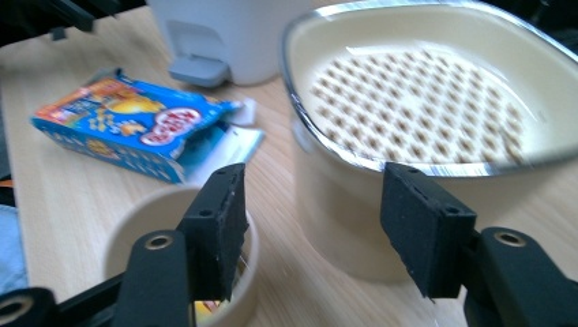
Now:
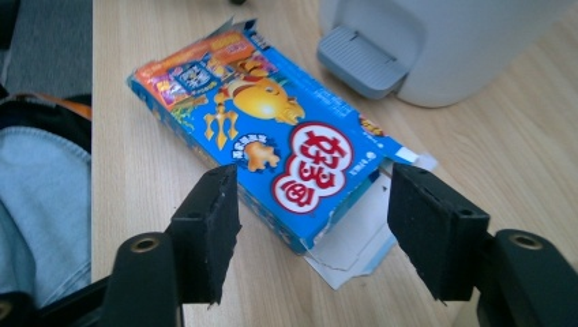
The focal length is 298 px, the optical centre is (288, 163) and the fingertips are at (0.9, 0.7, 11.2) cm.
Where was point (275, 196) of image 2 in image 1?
[142, 142]
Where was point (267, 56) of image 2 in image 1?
[136, 86]
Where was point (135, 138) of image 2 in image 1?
[48, 165]
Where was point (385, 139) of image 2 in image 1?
[224, 103]
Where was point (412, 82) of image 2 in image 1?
[234, 69]
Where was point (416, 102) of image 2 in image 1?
[247, 82]
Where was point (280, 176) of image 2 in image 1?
[146, 134]
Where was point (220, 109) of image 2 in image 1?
[99, 114]
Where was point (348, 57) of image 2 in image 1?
[189, 69]
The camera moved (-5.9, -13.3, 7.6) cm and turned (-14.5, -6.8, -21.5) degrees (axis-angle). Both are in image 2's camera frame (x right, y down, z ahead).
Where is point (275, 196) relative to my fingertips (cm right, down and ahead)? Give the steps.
In image 1: (142, 142)
Lens distortion: small
With the camera's turn undone = (142, 142) rotated by (14.5, 6.8, 21.5) degrees = (206, 20)
Disparity in y = 20 − 196 = -176 px
Pixels from centre = 20 − 163 = -143 px
Depth = (focal length × move down − pixels from centre × move ahead) / disparity = (298 × (-13.3) − (-143) × 7.6) / (-176) = (-3963.4 − (-1086.8)) / (-176) = -2876.6 / (-176) = 16.3 cm
Right of the camera = (x − centre x) × depth / focal length = (275 − 288) × 16.3 / 298 = -0.7 cm
Down from the camera = (y − centre y) × depth / focal length = (196 − 163) × 16.3 / 298 = 1.8 cm
Offset = (right, down, depth) − fingertips = (-0.7, 1.8, 16.3) − (0.9, 0.7, 11.2) = (-1.6, 1.1, 5.1) cm
Between the fingers? no
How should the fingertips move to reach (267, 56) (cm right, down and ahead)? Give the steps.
In image 1: (136, 86)
Lens distortion: small
With the camera's turn undone = (136, 86) rotated by (14.5, 6.8, 21.5) degrees = (217, -45)
Disparity in y = -45 − 56 = -101 px
Pixels from centre = -45 − 163 = -208 px
Depth = (focal length × move down − pixels from centre × move ahead) / disparity = (298 × (-13.3) − (-208) × 7.6) / (-101) = (-3963.4 − (-1580.8)) / (-101) = -2382.6 / (-101) = 23.6 cm
Right of the camera = (x − centre x) × depth / focal length = (267 − 288) × 23.6 / 298 = -1.7 cm
Down from the camera = (y − centre y) × depth / focal length = (56 − 163) × 23.6 / 298 = -8.5 cm
Offset = (right, down, depth) − fingertips = (-1.7, -8.5, 23.6) − (0.9, 0.7, 11.2) = (-2.6, -9.2, 12.4) cm
Between the fingers? no
